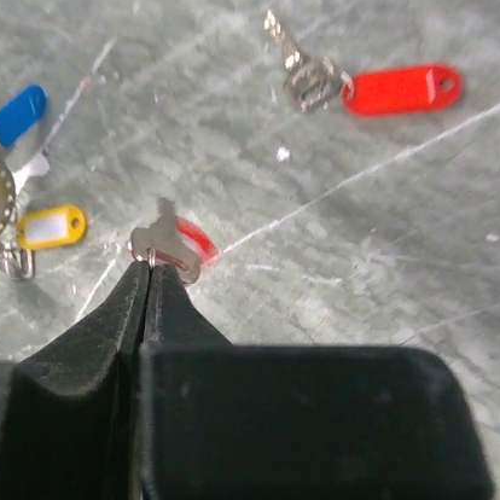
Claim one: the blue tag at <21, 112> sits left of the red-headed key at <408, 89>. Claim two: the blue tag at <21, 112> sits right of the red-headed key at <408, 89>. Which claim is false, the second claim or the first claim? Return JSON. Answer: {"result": "the second claim"}
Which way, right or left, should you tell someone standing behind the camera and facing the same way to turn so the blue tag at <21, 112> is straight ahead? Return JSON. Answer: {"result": "left"}
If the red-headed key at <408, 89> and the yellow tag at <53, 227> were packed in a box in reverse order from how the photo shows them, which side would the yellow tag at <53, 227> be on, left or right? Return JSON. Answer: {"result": "right"}
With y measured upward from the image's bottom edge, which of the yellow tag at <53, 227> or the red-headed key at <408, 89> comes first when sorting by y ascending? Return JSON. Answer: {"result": "the yellow tag"}
